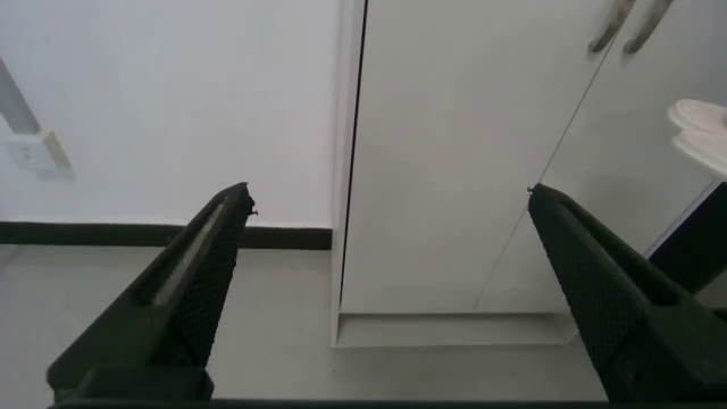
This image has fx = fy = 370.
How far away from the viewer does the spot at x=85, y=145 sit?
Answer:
around 62.4cm
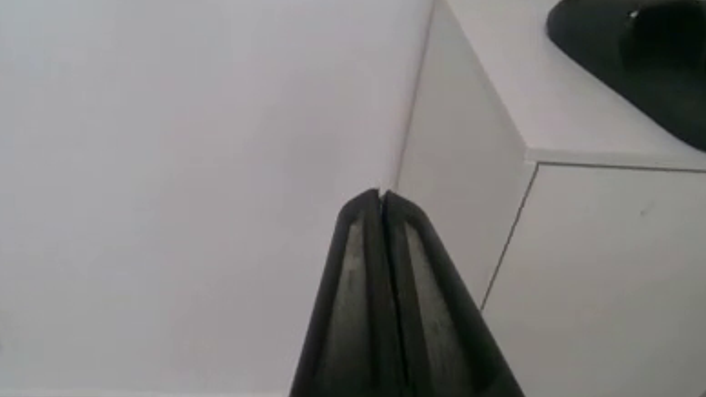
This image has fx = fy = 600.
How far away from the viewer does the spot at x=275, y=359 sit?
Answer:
around 79.8cm
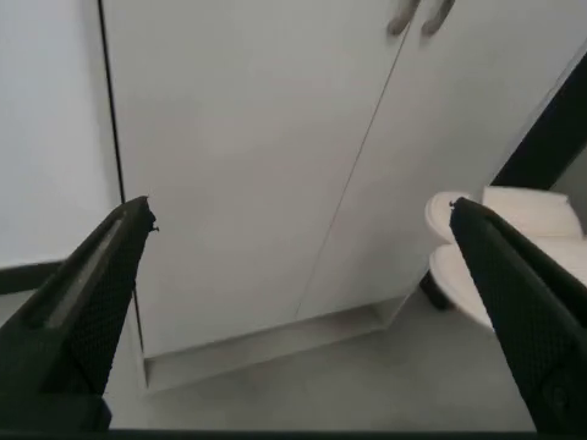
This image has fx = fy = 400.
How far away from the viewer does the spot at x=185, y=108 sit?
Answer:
around 27.0cm
